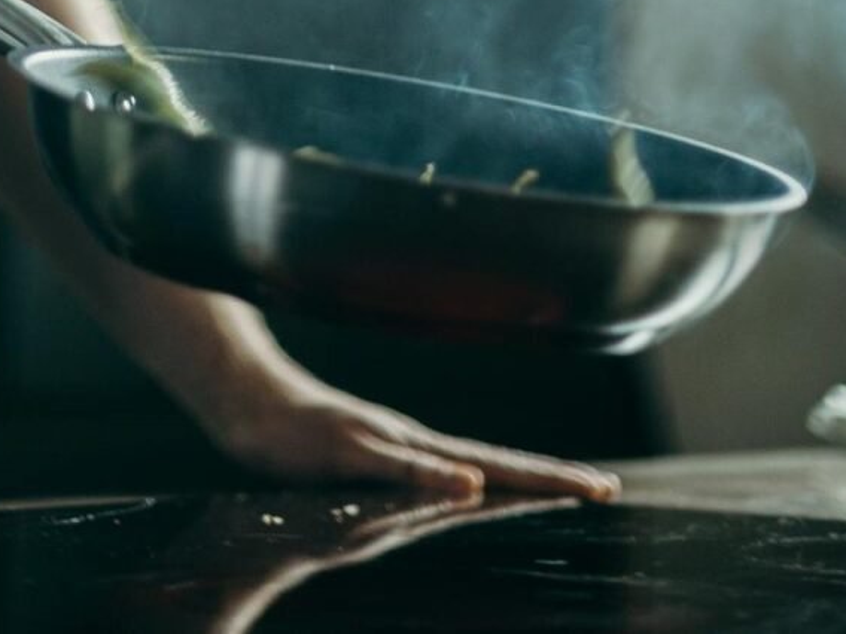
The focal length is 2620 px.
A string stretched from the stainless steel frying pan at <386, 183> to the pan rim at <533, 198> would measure 0.048 m.
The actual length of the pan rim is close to 0.278 m.
